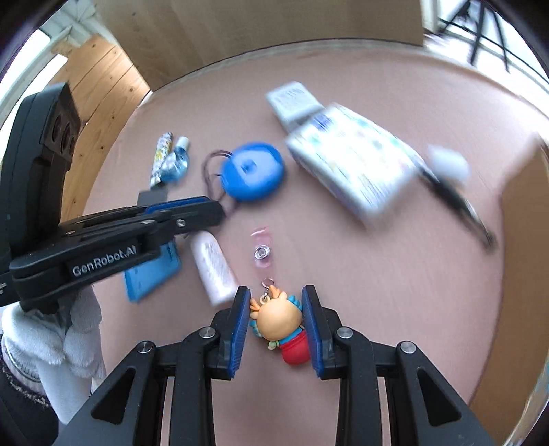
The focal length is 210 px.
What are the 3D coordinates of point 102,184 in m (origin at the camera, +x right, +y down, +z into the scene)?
(-0.318, -0.095, 0.283)

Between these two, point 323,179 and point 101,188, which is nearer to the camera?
point 323,179

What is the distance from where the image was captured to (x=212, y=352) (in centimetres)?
6.9

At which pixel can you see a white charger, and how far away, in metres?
(292,101), 0.146 metres

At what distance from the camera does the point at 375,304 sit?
10.9 cm

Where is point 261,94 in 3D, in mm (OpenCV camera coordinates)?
(-16, -155, 194)

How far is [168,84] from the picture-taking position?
0.324 metres

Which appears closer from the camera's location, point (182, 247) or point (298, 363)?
point (298, 363)

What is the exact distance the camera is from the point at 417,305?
0.328 feet

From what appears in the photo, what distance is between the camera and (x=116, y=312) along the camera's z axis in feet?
0.595

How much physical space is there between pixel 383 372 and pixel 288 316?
2.31 inches

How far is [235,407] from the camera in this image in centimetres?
11.6

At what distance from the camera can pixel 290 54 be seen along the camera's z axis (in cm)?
21.1

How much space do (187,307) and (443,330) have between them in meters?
0.182

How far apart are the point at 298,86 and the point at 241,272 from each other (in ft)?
0.529

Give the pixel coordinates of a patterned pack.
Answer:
(353, 161)

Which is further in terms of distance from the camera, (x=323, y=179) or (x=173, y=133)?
(x=173, y=133)

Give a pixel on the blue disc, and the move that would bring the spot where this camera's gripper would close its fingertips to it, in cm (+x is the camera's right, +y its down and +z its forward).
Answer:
(252,172), offset (-1.7, -8.2, 1.3)

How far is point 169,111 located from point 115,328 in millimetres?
317

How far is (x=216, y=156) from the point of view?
184mm

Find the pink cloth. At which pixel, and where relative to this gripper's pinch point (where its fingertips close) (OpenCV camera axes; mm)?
(360, 274), offset (49, -14, -12)

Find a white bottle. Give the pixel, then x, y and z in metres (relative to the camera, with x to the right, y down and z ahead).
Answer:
[214,268], at (-0.041, 0.021, 0.138)
